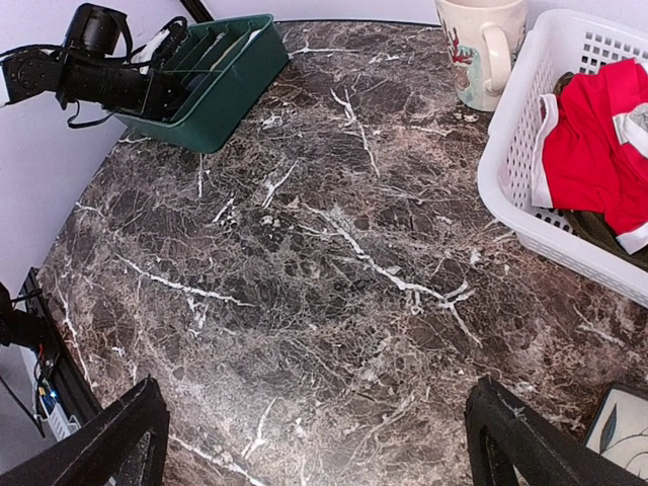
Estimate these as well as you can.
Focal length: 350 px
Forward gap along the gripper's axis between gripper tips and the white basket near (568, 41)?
9.5in
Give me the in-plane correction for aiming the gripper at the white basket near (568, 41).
9.8in right; 6.5in up
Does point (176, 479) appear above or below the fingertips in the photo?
below
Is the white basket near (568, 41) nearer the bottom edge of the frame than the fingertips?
no
